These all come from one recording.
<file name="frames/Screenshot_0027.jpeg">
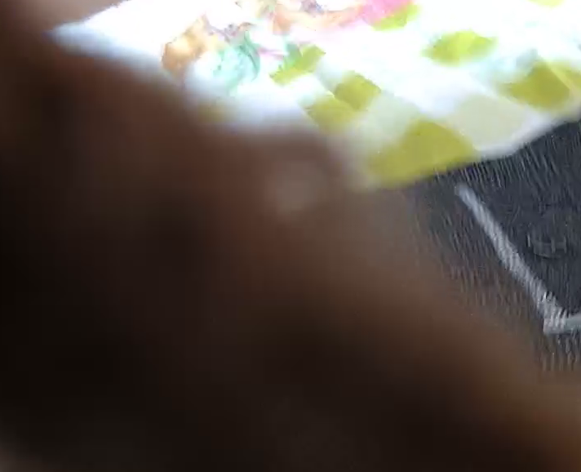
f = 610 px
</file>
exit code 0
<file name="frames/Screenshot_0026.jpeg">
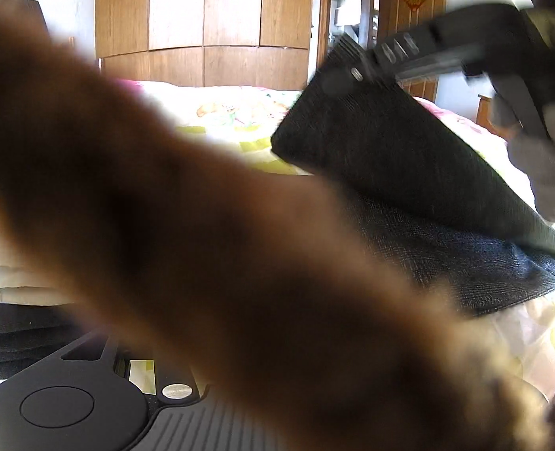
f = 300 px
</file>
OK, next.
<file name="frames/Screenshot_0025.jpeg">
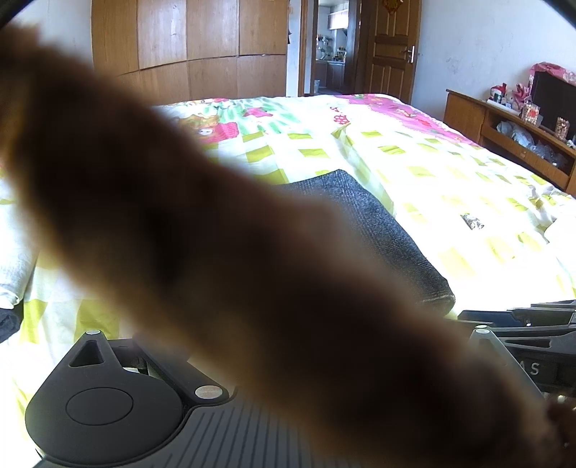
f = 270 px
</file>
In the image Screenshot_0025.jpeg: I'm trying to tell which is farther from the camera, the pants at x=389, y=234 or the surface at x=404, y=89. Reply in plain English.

the surface at x=404, y=89

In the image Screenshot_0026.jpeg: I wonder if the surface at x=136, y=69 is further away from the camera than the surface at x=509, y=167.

Yes

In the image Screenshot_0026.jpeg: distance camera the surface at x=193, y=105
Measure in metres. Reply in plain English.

0.757 m, roughly.

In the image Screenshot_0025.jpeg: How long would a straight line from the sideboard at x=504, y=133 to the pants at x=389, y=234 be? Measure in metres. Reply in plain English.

~1.439 m

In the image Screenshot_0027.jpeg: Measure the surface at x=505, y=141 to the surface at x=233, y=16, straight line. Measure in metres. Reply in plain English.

My estimate is 0.496 m.

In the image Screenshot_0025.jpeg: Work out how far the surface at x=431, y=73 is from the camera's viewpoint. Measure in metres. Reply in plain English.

Approximately 1.800 m.

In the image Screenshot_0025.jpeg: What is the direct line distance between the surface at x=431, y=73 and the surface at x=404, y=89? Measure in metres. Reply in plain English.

It comes to 0.373 m.

